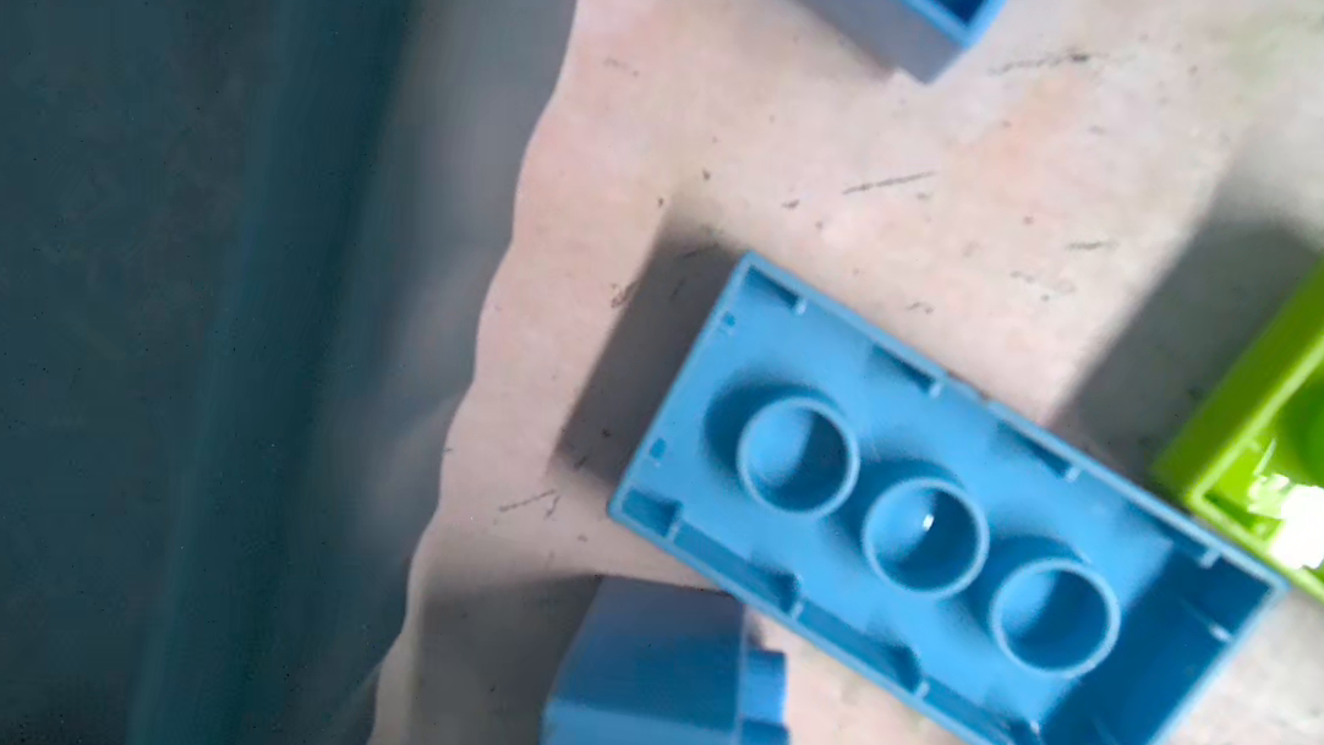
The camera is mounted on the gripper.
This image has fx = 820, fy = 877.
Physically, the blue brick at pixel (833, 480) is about 0.063 metres in length.
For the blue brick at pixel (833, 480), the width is 0.032 metres.
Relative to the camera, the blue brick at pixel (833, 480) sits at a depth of 0.091 metres.
